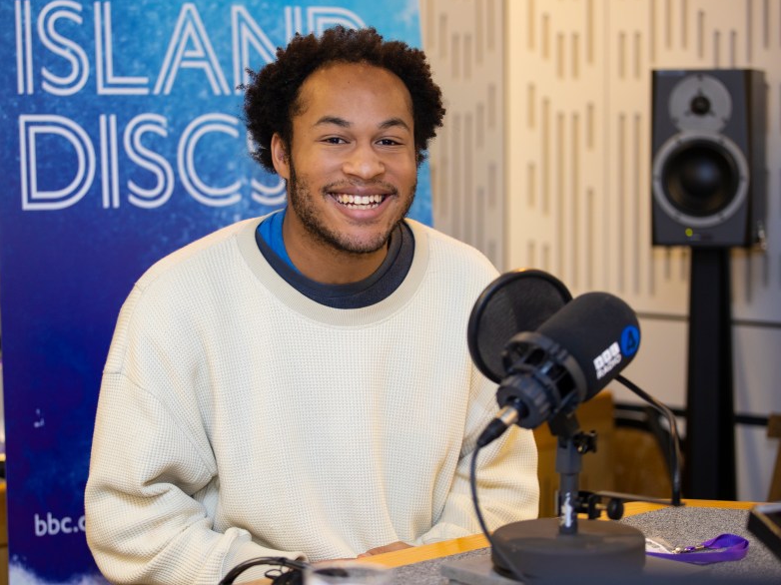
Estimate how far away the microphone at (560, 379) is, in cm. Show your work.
Edge pixels: (480, 437), (640, 336)
Actual span across the view ≈ 19.5 cm
Apparent span = sqrt((640 - 480)^2 + (437 - 336)^2) = 189 px
Focal length ≈ 1170 px
Distance from the camera = focal length * actual span / apparent span = 1170 * 19.5 / 189 = 120.7 cm
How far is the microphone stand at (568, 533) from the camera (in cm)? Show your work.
Edge pixels: (490, 538), (644, 537)
Actual span across the view ≈ 16.6 cm
Apparent span = sqrt((644 - 490)^2 + (538 - 537)^2) = 154 px
Distance from the camera = focal length * actual span / apparent span = 1170 * 16.6 / 154 = 126.1 cm
